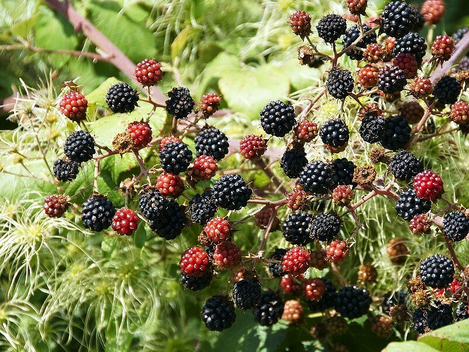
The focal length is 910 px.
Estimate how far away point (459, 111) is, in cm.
49.1
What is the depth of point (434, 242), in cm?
56.3
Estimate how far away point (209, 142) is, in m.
0.492
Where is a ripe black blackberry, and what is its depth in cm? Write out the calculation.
Pixel: (352, 302)
Edge pixels: (335, 302), (371, 302)
Span in pixels = 371 - 335 = 36 px
Physical span ≈ 2.0 cm
Distance from the camera = focal length × physical span / span in pixels = 910 × 2.0 / 36 = 50.6 cm
